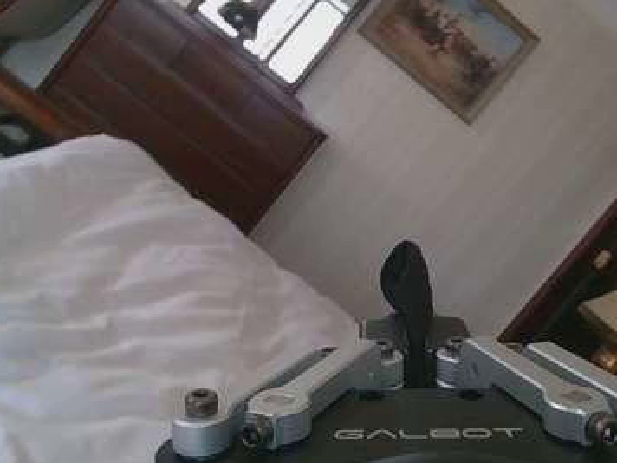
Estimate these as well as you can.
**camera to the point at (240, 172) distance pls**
About 318 cm.

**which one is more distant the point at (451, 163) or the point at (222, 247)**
The point at (451, 163).

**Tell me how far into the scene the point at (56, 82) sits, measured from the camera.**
About 305 cm.

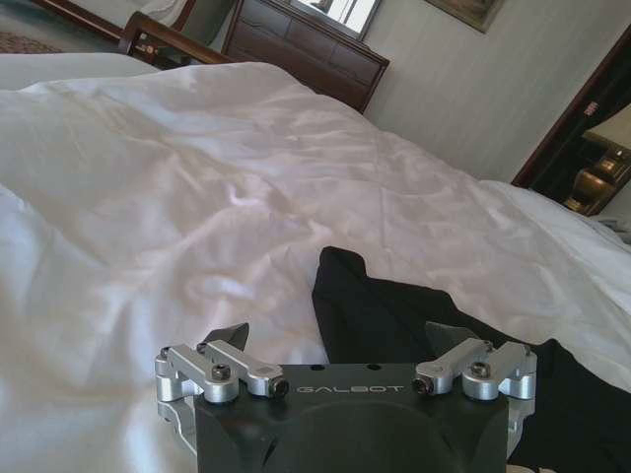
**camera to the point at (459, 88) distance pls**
About 323 cm.

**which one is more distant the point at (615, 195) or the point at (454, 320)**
The point at (615, 195).

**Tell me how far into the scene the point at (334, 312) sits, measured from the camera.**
About 33 cm.

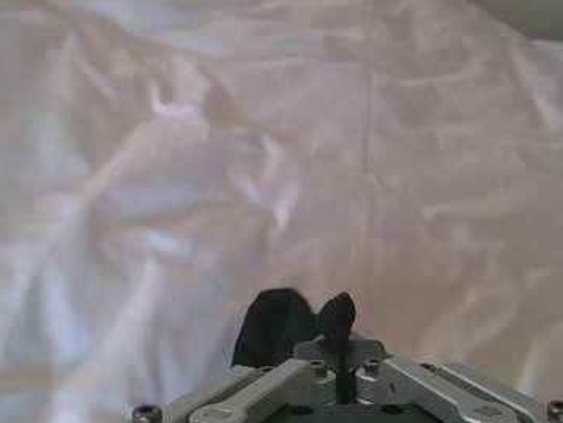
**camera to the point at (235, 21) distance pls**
About 73 cm.

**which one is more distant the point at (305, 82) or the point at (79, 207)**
The point at (305, 82).

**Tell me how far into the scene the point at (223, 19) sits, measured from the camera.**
About 72 cm.

